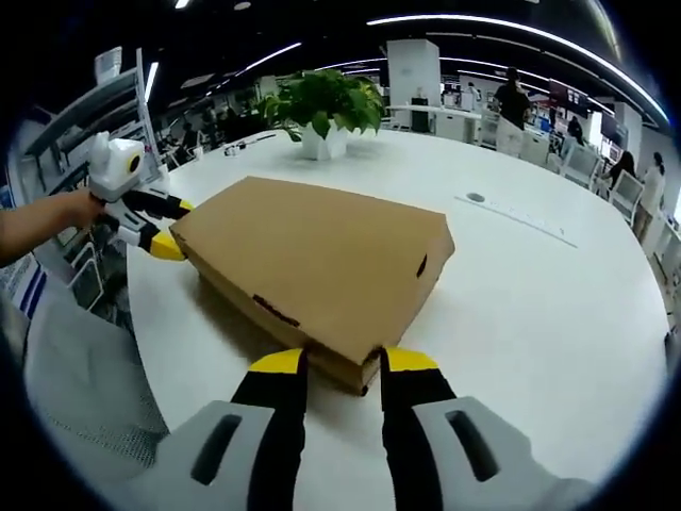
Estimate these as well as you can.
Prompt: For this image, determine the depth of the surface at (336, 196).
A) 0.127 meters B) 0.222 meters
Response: B)

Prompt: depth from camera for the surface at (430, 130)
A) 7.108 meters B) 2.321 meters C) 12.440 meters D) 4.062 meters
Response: D)

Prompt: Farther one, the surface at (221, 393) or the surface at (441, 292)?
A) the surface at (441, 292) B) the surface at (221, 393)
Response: A)

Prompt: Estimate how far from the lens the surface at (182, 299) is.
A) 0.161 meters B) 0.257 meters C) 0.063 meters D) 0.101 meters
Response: B)

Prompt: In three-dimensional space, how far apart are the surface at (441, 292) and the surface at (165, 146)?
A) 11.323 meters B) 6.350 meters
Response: B)

